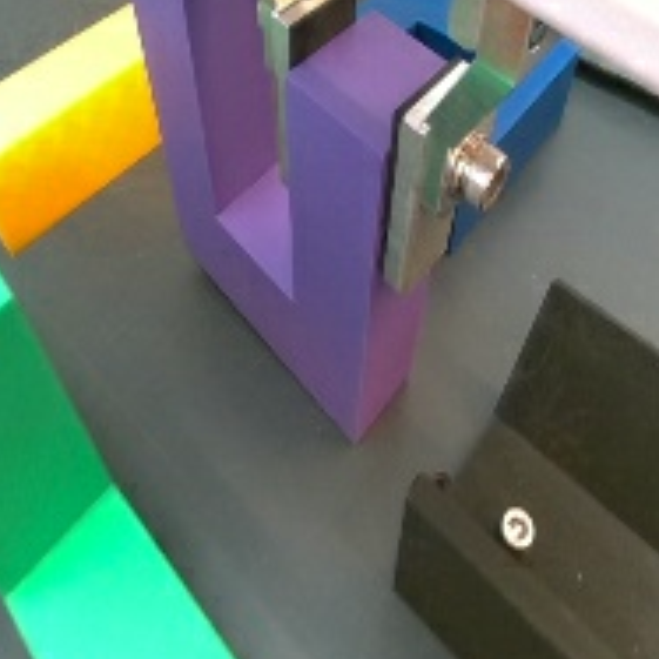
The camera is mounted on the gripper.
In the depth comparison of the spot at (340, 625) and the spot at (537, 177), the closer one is the spot at (340, 625).
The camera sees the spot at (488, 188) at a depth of 0.120 m.
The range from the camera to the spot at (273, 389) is 0.207 m.
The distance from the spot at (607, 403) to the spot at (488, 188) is 0.084 m.
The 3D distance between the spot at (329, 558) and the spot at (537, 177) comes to 0.169 m.
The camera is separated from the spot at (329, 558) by 0.176 m.
